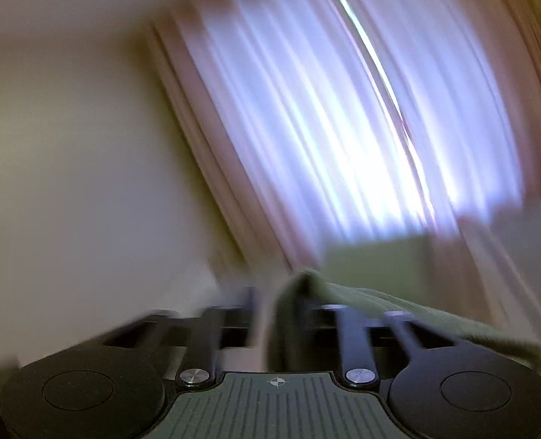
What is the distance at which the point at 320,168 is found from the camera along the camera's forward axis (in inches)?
67.74

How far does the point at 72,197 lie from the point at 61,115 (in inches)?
17.14

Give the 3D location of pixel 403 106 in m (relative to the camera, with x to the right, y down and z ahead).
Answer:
(0.747, -0.653, 1.381)

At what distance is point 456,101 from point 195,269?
1.79 m

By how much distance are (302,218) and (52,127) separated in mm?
1571

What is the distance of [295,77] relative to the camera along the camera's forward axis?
156.4cm

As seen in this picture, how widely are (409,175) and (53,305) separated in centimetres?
190.9

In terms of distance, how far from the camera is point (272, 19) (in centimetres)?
145.2

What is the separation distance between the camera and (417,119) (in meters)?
1.37

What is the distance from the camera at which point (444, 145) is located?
1.33 meters

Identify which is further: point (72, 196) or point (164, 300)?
point (164, 300)

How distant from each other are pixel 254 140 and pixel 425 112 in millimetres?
1088

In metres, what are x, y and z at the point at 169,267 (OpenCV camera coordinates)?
(-0.544, 0.254, 1.428)

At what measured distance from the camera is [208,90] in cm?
179.7

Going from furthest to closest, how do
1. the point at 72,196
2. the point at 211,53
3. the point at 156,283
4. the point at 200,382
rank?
the point at 211,53 > the point at 156,283 > the point at 72,196 > the point at 200,382

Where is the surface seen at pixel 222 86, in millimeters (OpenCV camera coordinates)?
(-330, -914, 1753)

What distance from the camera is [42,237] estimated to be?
2.860 feet

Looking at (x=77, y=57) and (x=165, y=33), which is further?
(x=165, y=33)

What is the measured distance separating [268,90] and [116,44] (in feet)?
3.67

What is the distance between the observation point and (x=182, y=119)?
191.1 centimetres

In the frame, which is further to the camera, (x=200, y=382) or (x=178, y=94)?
(x=178, y=94)

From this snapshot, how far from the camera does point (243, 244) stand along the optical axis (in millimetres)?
1977

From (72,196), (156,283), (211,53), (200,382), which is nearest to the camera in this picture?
(200,382)
